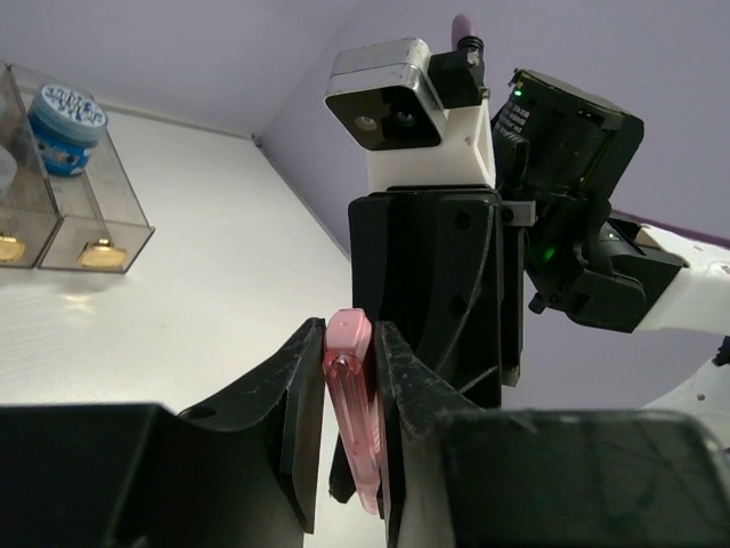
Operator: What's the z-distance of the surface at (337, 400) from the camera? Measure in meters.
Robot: About 0.115m.
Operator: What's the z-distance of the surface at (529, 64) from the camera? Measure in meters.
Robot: About 0.704m.
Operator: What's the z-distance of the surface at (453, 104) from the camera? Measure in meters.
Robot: About 0.186m.
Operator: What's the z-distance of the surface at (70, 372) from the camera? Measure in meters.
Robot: About 0.340m.
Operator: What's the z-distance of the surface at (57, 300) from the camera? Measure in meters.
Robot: About 0.373m.
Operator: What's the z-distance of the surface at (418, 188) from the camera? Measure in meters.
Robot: About 0.204m.
